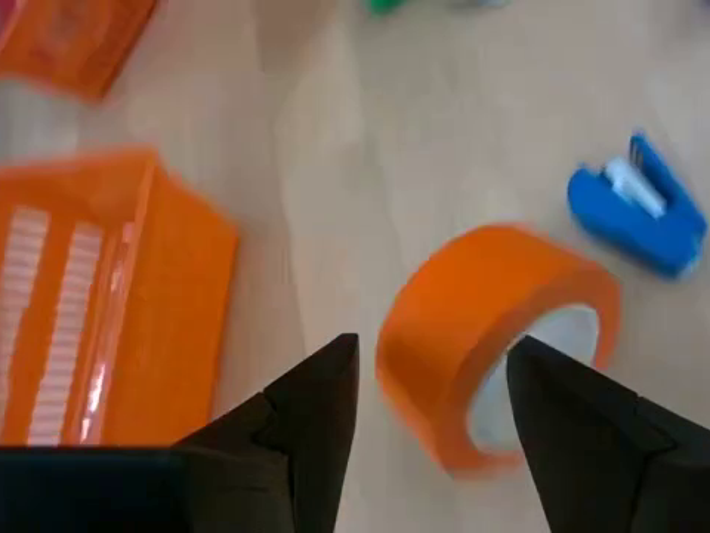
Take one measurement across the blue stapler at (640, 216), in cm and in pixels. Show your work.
Actual span ≈ 3.6 cm
Endpoints: (604, 168), (682, 274)
Apparent span = √((682 − 604)² + (274 − 168)²) = 132 px
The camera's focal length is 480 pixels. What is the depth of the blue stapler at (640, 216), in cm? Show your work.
Depth = focal length × actual span ÷ apparent span = 480 × 3.6 ÷ 132 = 13.1 cm
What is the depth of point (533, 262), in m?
0.107
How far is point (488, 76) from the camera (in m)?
0.175
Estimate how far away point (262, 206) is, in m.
0.212
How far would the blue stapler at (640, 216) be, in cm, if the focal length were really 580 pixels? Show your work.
Depth = focal length × actual span ÷ apparent span = 580 × 3.6 ÷ 132 = 15.8 cm
